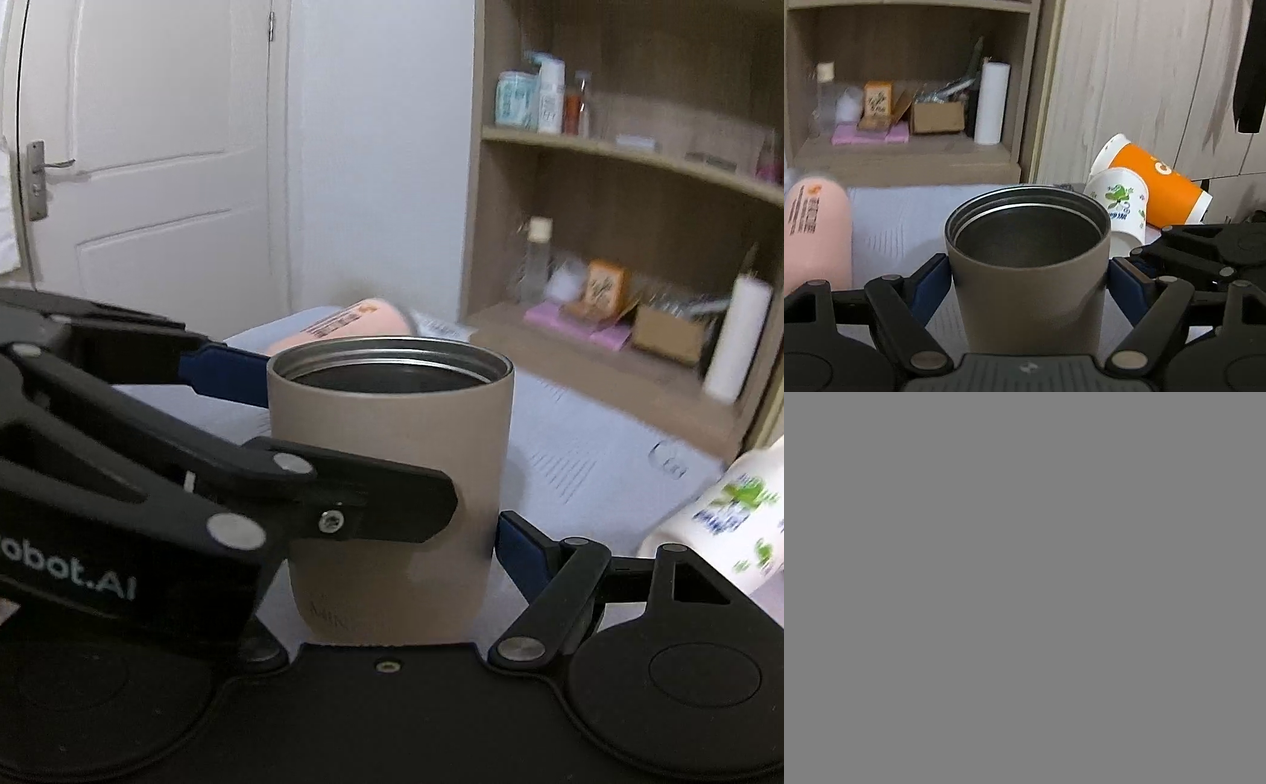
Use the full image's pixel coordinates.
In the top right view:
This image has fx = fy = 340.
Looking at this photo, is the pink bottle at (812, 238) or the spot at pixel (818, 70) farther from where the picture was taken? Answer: The spot at pixel (818, 70) is farther.
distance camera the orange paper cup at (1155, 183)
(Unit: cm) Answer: The camera is 35.1 cm from the orange paper cup at (1155, 183).
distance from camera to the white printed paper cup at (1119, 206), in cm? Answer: Somewhere near 29.0 cm.
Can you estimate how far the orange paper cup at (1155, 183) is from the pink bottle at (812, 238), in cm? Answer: About 32.5 cm, straight-line.
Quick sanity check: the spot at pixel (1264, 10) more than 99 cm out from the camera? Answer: Nope
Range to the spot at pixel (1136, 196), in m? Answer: The camera is 0.305 m from the spot at pixel (1136, 196).
